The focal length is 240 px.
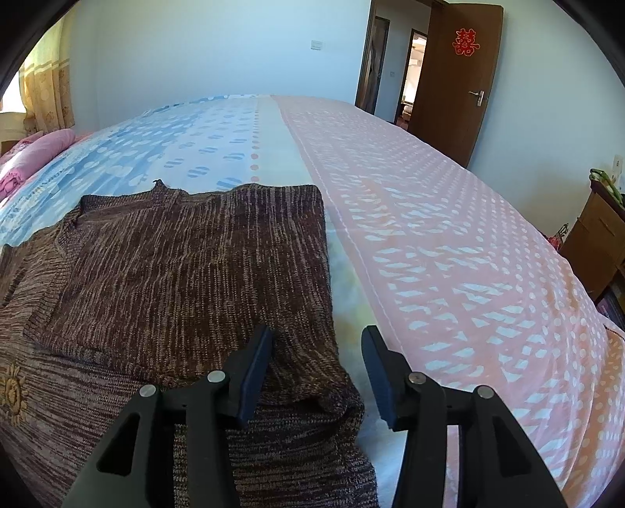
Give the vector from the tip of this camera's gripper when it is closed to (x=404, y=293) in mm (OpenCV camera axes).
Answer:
(58, -20, 22)

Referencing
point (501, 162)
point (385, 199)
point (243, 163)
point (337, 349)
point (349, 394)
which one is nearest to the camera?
point (349, 394)

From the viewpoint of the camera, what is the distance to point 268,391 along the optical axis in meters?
0.094

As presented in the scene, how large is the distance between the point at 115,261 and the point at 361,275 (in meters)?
0.183

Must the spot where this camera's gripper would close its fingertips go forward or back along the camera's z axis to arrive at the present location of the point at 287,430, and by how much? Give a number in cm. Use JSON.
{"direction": "back", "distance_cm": 4.5}

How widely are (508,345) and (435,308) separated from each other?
6.6 cm

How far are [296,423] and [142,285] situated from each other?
12.2 cm

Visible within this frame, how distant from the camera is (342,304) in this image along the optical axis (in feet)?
0.466

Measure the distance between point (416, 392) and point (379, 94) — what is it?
13.907ft

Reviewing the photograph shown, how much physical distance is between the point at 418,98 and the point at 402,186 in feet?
8.738

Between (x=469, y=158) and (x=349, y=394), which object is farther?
(x=469, y=158)

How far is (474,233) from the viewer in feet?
0.703

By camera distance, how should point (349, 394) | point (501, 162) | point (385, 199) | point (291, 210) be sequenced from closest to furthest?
point (349, 394)
point (291, 210)
point (385, 199)
point (501, 162)

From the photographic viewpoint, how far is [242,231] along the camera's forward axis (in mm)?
163

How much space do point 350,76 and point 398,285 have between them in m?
2.269

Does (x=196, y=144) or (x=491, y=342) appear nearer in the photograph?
(x=491, y=342)

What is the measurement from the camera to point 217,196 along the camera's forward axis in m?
0.189

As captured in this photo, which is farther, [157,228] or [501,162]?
[501,162]

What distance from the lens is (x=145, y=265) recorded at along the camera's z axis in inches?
5.29

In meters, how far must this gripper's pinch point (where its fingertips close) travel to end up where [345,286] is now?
0.039

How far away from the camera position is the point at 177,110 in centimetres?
69.9

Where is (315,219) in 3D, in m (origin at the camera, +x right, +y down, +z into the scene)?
(0.000, -0.038, 0.182)

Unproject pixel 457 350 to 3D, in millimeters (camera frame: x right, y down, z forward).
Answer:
(86, 49, 122)

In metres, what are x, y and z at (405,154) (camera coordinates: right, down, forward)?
(0.164, -0.208, 0.378)

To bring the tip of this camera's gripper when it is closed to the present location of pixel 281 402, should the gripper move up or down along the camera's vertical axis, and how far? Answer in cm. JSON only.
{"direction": "down", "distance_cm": 2.0}

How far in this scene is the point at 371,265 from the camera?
168 millimetres

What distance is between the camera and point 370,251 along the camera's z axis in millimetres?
179
